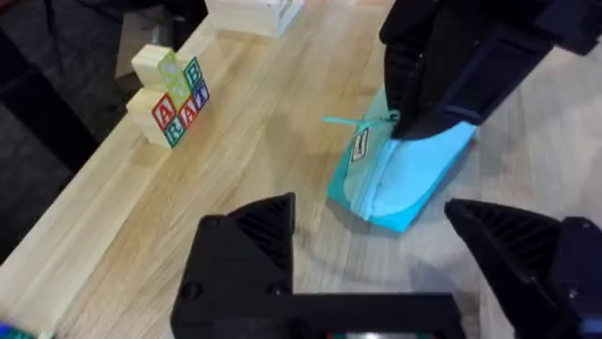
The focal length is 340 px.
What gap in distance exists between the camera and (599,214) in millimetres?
298

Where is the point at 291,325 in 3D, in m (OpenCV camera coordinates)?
(-0.002, 0.041, 0.093)

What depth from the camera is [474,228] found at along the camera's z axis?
0.16 meters

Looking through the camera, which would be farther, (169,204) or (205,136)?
(205,136)

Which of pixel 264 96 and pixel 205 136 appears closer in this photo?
pixel 205 136

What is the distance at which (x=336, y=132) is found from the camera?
1.243 feet

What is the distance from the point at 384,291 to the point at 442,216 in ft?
0.29

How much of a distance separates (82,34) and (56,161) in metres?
1.01

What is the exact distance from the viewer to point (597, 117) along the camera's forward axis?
0.36m

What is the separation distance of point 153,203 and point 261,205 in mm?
227

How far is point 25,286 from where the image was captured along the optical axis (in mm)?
302

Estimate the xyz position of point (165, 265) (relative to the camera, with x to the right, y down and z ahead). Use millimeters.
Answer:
(-118, 81, 303)

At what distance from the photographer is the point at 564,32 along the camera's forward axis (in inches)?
5.44

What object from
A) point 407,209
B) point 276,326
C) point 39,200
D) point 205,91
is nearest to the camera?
point 276,326

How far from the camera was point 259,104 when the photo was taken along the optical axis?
0.41 metres

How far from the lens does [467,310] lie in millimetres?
260

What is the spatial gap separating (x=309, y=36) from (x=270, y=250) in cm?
42.9

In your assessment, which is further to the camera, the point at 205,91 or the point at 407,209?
the point at 205,91

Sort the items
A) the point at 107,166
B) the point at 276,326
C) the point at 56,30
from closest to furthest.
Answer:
the point at 276,326
the point at 107,166
the point at 56,30

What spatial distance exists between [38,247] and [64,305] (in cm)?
7.3

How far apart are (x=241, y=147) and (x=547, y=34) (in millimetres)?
289

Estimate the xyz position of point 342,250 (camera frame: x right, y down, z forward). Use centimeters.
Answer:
(3.9, 6.7, 29.7)

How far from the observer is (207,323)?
0.10 metres
